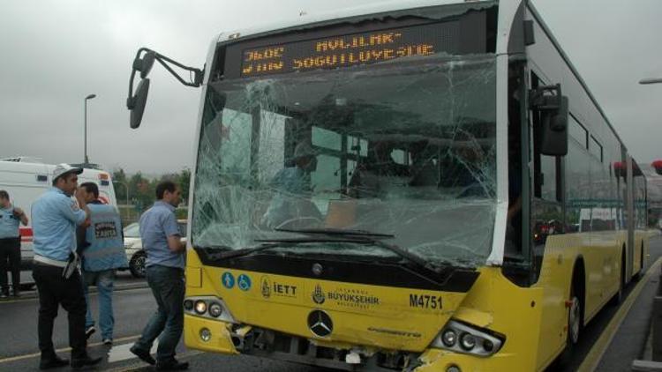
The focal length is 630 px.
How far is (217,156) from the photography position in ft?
16.1

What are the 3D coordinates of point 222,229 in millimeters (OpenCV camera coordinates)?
(-807, 326, 4699)

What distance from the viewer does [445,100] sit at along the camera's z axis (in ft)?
13.5

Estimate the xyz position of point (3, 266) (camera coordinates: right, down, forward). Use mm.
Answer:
(-5621, 1388, 10820)

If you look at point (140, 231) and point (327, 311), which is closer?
point (327, 311)

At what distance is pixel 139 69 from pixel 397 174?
93.5 inches

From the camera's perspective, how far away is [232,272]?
457 centimetres

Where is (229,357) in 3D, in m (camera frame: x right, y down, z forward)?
(-1.05, 1.77, 6.50)

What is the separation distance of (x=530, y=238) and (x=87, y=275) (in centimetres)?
508

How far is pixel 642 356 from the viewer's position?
6547 mm

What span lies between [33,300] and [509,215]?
9351 millimetres

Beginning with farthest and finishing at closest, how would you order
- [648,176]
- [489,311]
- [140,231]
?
[648,176]
[140,231]
[489,311]

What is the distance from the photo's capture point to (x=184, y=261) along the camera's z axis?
19.4 ft

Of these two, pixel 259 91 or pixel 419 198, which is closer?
pixel 419 198

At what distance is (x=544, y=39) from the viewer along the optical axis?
4.86 m

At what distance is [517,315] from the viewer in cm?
376

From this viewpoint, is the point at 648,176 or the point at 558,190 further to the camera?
the point at 648,176

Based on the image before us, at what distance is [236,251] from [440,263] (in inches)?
59.2

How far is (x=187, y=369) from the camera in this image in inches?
235

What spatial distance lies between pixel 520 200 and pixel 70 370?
443cm

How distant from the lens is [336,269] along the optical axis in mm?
4105

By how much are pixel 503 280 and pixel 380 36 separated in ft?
6.20

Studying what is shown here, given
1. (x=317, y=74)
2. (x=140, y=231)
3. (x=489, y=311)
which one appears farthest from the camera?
(x=140, y=231)
